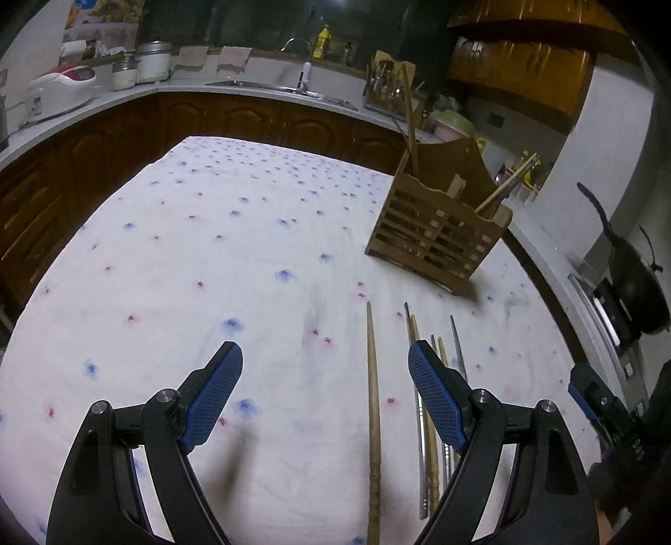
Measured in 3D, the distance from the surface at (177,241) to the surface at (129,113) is 115.2 cm.
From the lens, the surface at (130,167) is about 94.8 cm away.
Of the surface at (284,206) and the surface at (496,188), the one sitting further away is the surface at (284,206).
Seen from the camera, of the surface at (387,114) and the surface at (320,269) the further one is the surface at (387,114).
